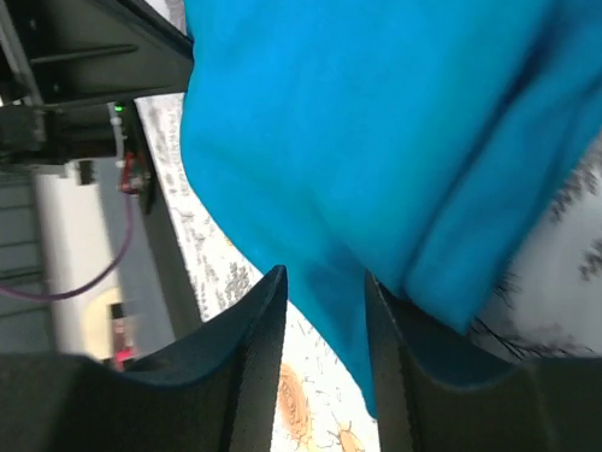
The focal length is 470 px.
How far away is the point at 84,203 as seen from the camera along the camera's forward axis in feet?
8.218

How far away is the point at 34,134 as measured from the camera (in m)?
0.443

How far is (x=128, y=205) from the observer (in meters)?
0.621

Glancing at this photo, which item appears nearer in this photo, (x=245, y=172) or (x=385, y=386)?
(x=385, y=386)

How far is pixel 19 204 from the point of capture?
7.834 ft

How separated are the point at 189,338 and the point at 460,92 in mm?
72

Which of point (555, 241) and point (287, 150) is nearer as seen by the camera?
point (555, 241)

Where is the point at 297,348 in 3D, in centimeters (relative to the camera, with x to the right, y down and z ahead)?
(-0.1, 5.6, 21.9)

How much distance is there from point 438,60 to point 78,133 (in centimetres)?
46.0

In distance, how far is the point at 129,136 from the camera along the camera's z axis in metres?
0.497

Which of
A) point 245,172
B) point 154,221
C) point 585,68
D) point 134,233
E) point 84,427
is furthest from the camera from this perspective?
point 134,233

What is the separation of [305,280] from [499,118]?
0.291 feet

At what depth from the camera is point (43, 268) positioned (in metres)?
2.295

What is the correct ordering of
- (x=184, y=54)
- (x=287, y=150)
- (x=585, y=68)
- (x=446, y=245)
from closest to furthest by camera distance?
(x=585, y=68)
(x=446, y=245)
(x=287, y=150)
(x=184, y=54)

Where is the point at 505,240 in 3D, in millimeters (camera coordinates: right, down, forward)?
(44, 3, 100)

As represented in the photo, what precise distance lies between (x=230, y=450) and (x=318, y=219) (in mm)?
85

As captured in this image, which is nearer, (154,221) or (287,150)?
(287,150)

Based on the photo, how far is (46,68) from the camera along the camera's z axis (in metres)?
0.233

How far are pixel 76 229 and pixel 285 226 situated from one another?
8.301 feet

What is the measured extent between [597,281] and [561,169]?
23mm

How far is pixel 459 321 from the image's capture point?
0.363ft

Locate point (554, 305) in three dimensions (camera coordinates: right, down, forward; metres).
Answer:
(0.054, 0.017, 0.098)

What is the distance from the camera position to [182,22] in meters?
0.301
